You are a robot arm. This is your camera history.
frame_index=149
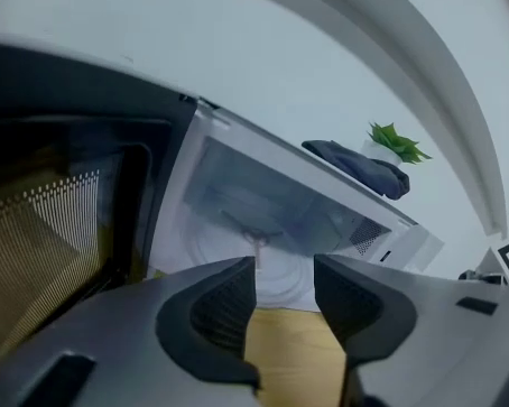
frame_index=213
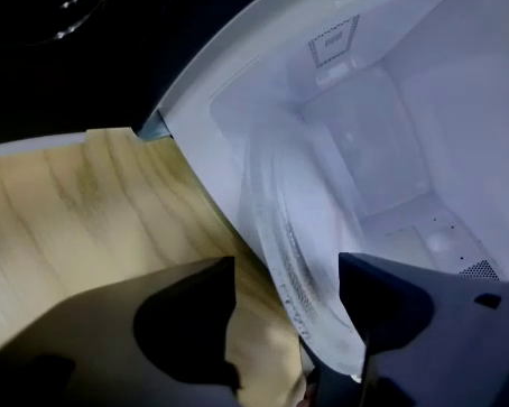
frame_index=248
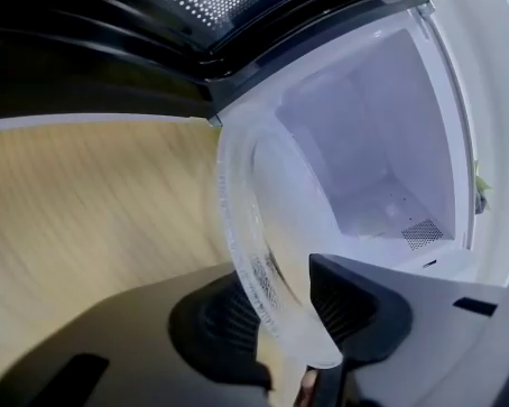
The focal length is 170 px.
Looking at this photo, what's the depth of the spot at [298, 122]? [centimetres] 38.0 cm
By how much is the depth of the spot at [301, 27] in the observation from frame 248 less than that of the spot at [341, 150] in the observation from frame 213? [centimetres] 22.1 cm
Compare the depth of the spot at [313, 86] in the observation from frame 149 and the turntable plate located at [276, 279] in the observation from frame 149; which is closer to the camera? the turntable plate located at [276, 279] in the observation from frame 149
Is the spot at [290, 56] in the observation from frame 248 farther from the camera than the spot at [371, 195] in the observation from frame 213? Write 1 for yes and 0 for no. 0
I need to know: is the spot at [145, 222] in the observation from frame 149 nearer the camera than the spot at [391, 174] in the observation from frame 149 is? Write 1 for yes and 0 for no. 1
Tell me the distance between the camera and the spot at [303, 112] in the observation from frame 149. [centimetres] 40.7 cm
